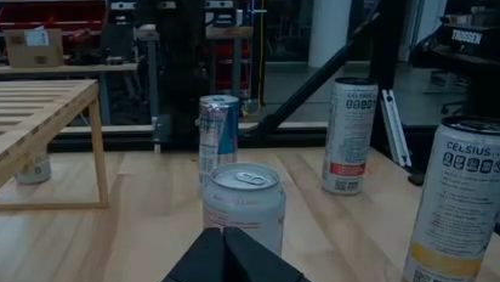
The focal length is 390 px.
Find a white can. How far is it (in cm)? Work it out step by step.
Location: (244, 197)
Opposite edges: (204, 202), (284, 211)
Apparent size = √((284 - 204)² + (211 - 202)²) = 81 px
Actual size ≈ 6.0 cm
Depth = focal length × actual size / apparent size = 390 × 6.0 / 81 = 28.9 cm
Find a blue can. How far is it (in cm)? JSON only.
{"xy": [217, 105], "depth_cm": 48.3}
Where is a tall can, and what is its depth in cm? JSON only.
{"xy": [476, 146], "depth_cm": 29.3}
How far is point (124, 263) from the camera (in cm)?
41.6
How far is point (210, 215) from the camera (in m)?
0.301
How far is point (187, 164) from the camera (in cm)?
69.0
